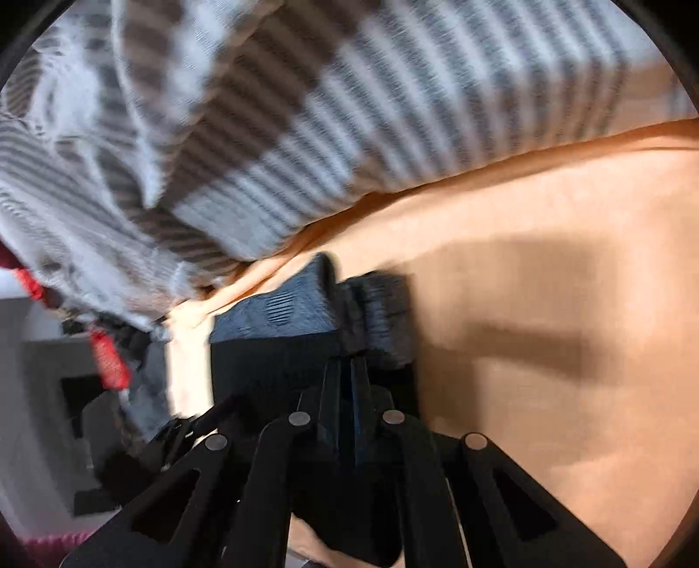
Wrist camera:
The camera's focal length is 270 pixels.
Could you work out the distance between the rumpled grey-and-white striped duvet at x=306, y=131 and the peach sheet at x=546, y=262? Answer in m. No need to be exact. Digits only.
0.14
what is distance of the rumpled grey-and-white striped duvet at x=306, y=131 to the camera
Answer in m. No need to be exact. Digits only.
0.11
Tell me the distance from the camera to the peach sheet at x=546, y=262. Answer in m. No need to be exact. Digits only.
0.12
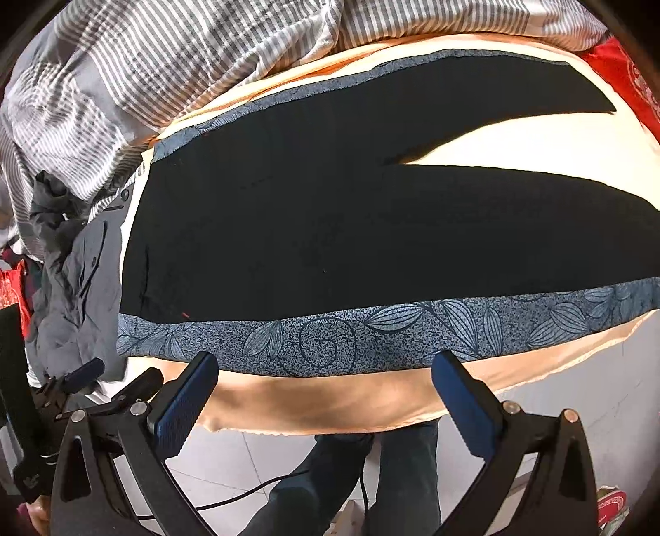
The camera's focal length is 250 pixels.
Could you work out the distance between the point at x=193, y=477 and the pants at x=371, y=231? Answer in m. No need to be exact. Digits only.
1.42
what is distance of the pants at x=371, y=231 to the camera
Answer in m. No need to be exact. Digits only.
0.22
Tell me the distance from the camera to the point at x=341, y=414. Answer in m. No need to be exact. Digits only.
0.22
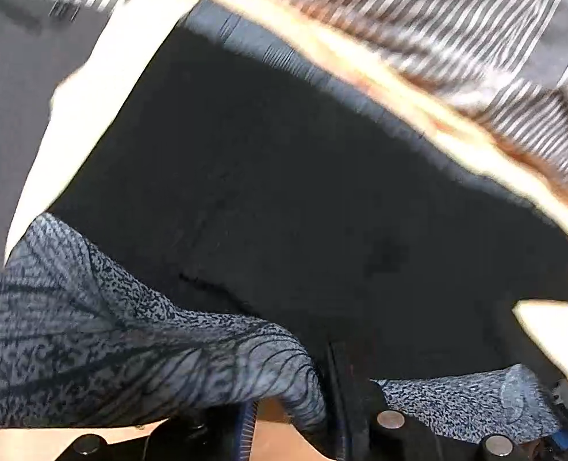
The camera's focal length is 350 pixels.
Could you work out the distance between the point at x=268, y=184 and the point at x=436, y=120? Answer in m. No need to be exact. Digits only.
0.31
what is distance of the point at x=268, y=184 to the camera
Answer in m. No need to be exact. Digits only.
0.25
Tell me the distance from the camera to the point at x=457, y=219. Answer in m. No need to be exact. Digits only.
0.37
